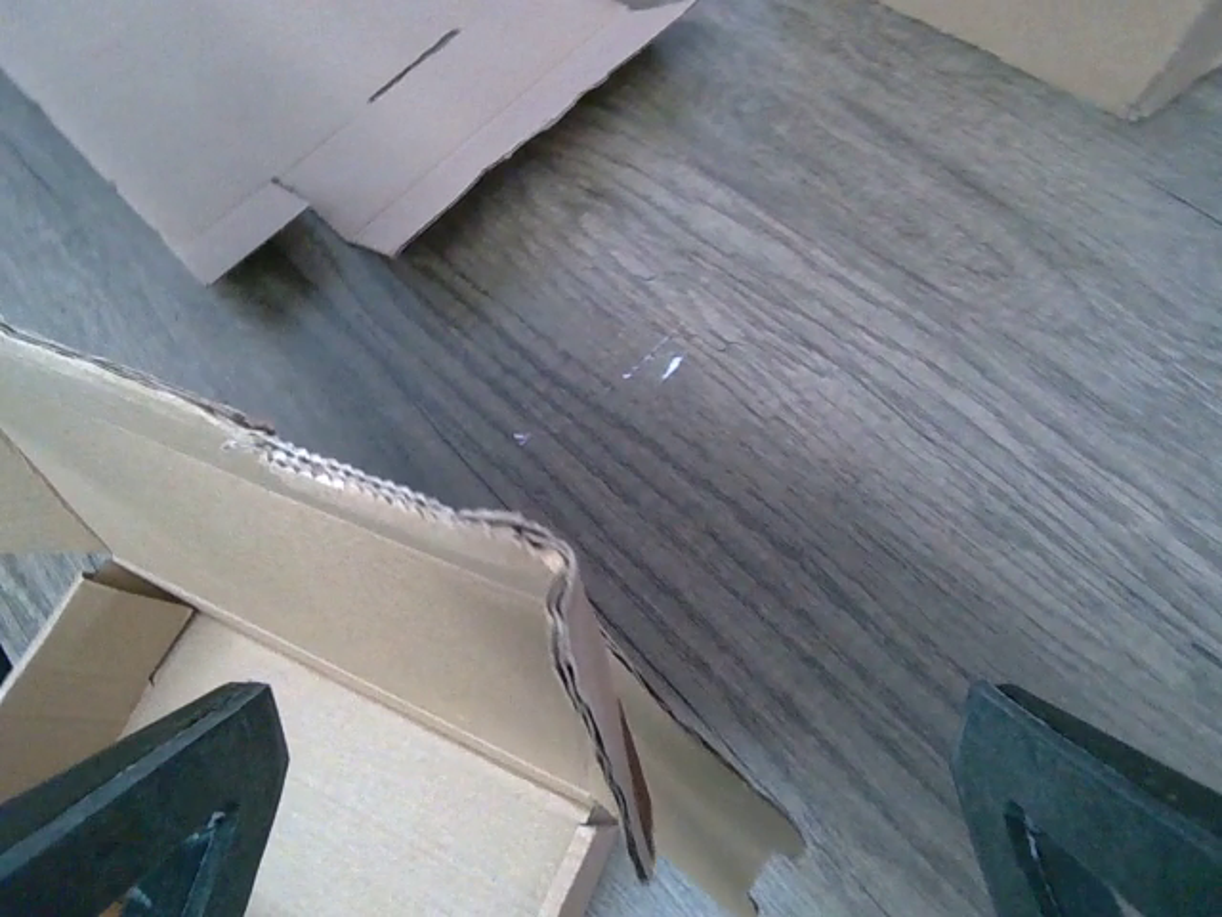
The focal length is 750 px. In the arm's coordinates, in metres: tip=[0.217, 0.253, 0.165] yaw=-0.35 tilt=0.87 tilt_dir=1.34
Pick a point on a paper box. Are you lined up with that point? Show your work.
Paper box: at (1127, 56)
Spot straight below the gripper: (685, 766)
Offset right in the image ≈ 0.177 m
Offset up in the image ≈ 0.246 m
Image right, in the arm's axes = (cos(yaw), sin(yaw)) = (cos(-0.35), sin(-0.35)) = (0.939, -0.343)
Image up, in the arm's axes = (-sin(yaw), cos(yaw)) = (0.343, 0.939)
Move = offset right * image right + offset up * image up = 0.177 * (0.939, -0.343) + 0.246 * (0.343, 0.939) = (0.251, 0.170) m
Target = tip + move = (0.217, 0.253) + (0.251, 0.170) = (0.468, 0.423) m
Length of the move = sqrt(0.251^2 + 0.170^2) = 0.303 m
Lined up (within 0.02 m)? 0.303 >= 0.02, so no
